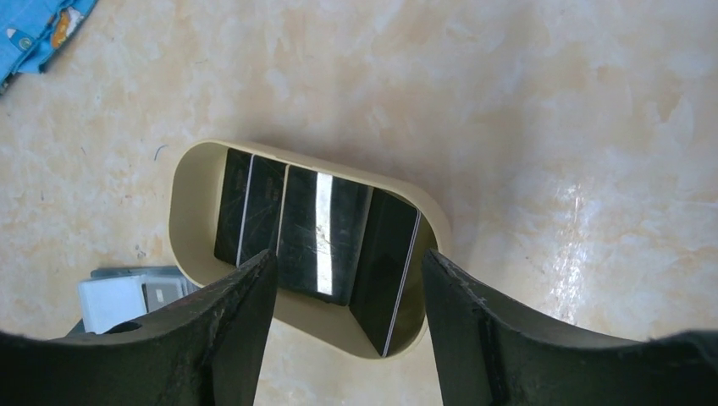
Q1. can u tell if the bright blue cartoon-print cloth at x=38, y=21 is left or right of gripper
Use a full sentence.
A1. Aligning the TCP with the bright blue cartoon-print cloth at x=38, y=21 requires a shift to the left.

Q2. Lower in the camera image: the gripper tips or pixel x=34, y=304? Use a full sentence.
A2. In the camera image, pixel x=34, y=304 appears lower than the gripper tips.

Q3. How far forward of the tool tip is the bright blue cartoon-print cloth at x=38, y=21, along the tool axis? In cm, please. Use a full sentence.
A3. The forward offset of the bright blue cartoon-print cloth at x=38, y=21 from the gripper's fingertips along the tool axis is 26.8 centimeters.

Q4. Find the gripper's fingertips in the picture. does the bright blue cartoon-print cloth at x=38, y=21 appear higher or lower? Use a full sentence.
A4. In the picture, the bright blue cartoon-print cloth at x=38, y=21 appears higher than the gripper's fingertips.

